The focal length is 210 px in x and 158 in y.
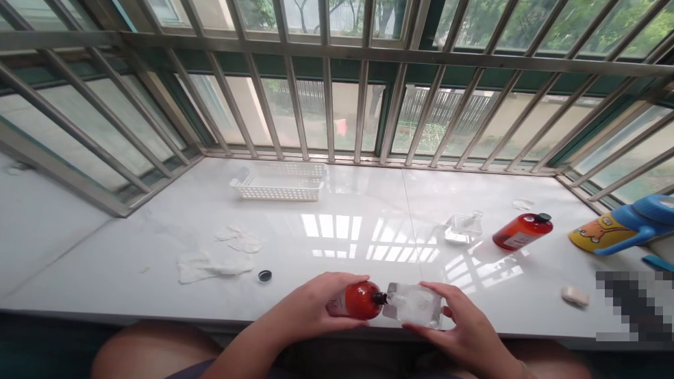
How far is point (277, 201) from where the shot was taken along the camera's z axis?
0.67 metres

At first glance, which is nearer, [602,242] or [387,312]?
[387,312]

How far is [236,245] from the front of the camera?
530mm

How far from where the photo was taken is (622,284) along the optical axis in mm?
371

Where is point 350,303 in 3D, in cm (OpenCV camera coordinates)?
(2.1, 23.0, 29.8)

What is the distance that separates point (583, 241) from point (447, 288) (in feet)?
1.70

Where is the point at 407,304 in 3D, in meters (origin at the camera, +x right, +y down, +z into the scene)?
(0.105, 0.225, 0.281)

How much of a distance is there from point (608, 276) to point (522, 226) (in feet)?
0.83

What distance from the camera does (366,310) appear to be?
0.29 m

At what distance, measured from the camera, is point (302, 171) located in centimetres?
74.2

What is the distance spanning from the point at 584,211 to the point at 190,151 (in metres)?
1.44

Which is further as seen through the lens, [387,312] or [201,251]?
[201,251]

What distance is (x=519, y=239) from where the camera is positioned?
44.4 cm

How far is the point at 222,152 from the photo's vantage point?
90.4cm

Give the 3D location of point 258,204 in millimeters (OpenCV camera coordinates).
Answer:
(-252, 70, 720)

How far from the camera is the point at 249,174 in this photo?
2.397 feet

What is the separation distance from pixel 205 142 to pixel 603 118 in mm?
1391

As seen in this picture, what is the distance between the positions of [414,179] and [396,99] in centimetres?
35.5

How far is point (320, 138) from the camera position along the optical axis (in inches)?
168.24

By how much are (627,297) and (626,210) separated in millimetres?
252
